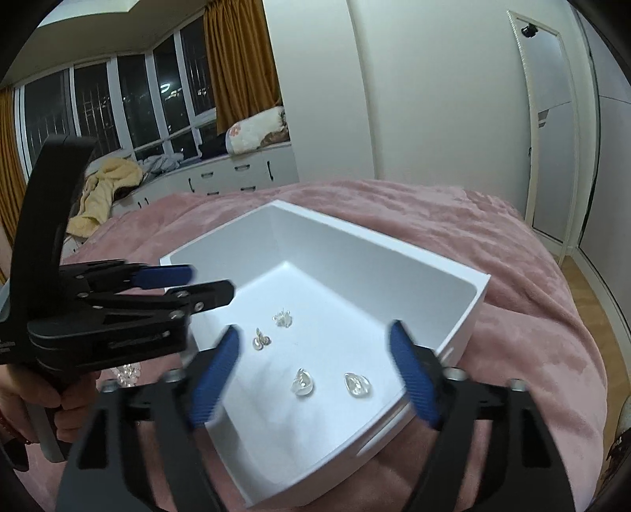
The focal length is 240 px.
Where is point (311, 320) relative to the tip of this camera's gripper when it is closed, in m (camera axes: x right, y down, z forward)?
(-0.006, 0.030, 0.139)

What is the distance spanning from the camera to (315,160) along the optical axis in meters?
1.084

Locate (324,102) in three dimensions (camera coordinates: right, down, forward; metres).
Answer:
(0.035, -0.697, 0.897)

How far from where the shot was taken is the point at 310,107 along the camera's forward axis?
3.042 ft

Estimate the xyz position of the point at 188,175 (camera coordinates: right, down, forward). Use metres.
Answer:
(-1.065, -0.717, 1.734)

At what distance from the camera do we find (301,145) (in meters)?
1.053

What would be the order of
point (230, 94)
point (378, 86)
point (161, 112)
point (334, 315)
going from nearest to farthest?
point (334, 315)
point (378, 86)
point (230, 94)
point (161, 112)

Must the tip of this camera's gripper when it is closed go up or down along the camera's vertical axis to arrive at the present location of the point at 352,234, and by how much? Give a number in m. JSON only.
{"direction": "up", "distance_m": 0.061}

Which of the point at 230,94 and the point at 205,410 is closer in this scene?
the point at 205,410

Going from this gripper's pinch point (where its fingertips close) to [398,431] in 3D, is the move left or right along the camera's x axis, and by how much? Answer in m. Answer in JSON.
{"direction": "right", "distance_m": 0.058}

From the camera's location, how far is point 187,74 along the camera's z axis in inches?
66.50

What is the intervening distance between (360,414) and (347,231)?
0.161m

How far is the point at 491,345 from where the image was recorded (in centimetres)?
16.7

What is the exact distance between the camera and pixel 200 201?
71.9cm

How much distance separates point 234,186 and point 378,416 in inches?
72.00

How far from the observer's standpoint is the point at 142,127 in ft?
6.312

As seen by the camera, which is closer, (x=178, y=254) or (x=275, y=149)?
(x=178, y=254)

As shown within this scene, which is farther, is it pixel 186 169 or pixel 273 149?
pixel 186 169

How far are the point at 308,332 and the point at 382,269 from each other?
0.358ft

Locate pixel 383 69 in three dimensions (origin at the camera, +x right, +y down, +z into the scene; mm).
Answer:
(299, -851, 791)

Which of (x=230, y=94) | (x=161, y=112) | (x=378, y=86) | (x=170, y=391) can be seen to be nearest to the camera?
(x=170, y=391)

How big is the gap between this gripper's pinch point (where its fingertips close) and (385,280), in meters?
0.099

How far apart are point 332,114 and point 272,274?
0.883 m

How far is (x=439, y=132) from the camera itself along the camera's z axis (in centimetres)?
90.0

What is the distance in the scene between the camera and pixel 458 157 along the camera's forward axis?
937 millimetres

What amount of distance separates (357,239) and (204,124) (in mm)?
2582

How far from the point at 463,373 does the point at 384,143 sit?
3.754ft
